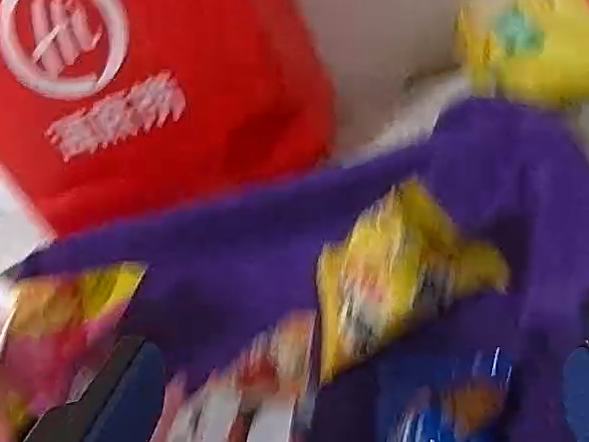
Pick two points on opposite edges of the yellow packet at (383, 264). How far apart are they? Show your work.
Actual size ≈ 5.0 cm
Edge pixels: (358, 216), (415, 324)
Apparent size = sqrt((415 - 358)^2 + (324 - 216)^2) = 122 px
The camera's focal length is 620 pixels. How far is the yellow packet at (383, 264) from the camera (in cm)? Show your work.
Distance = focal length * actual size / apparent size = 620 * 5.0 / 122 = 25.4 cm
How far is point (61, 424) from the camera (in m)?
0.080
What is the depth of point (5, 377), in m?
0.231
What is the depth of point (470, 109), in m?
0.323
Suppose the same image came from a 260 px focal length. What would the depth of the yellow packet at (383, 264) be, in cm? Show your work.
Distance = focal length * actual size / apparent size = 260 * 5.0 / 122 = 10.7 cm
